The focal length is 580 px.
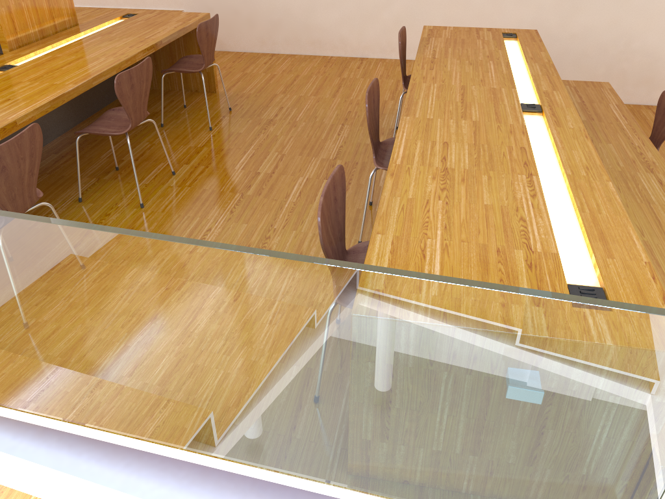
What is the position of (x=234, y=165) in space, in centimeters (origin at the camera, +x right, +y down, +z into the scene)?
(-60, -51, 351)

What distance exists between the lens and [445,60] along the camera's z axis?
10.7 feet

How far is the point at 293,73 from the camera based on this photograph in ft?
16.8

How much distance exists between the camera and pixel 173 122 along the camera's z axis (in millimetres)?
4125

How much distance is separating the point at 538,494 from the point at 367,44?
15.8ft

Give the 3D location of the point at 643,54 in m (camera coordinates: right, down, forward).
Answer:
(2.76, -1.73, 5.12)

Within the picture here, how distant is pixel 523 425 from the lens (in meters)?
1.35

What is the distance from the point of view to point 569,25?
16.7ft

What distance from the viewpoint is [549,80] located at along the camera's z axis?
291cm

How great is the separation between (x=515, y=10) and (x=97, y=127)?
151 inches

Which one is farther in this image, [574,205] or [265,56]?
[265,56]

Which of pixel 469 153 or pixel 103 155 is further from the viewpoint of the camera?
pixel 103 155

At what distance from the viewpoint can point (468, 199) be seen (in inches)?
72.8

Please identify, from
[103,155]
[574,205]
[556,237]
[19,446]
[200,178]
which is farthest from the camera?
[103,155]

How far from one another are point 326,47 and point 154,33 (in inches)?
85.5

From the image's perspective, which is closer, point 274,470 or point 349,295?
point 349,295

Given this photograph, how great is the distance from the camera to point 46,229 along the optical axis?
1.42 metres

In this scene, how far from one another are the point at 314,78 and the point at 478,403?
4.12 metres

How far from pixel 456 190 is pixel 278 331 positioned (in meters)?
0.84

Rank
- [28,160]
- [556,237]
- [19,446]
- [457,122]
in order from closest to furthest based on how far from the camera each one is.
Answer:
[556,237], [19,446], [28,160], [457,122]

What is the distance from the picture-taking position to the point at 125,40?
3.66m

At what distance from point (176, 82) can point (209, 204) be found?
2.06 meters

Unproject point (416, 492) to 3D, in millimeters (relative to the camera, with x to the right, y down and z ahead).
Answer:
(231, 666, 1582)
